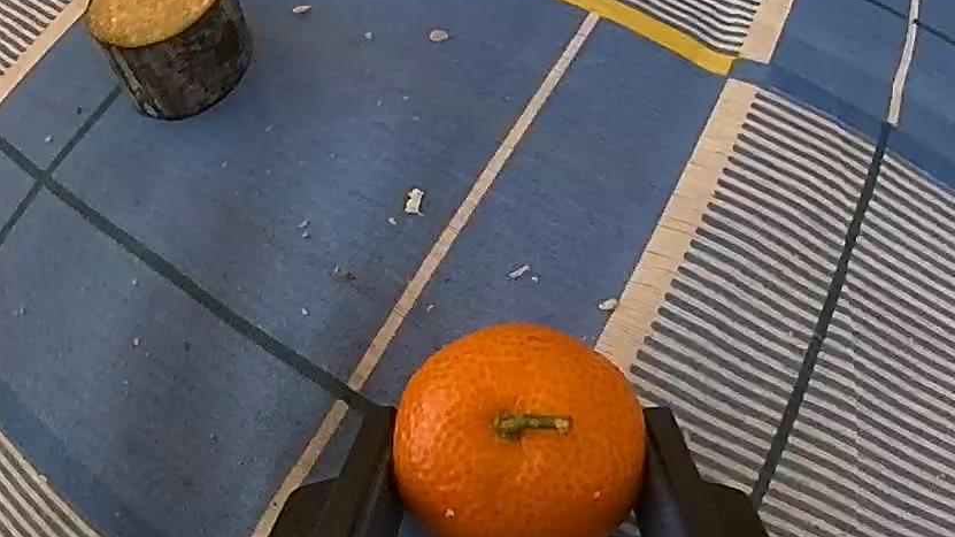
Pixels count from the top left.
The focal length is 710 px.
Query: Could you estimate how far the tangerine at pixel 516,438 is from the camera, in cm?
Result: Around 9.5 centimeters
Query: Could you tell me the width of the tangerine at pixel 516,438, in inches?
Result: Around 1.5 inches
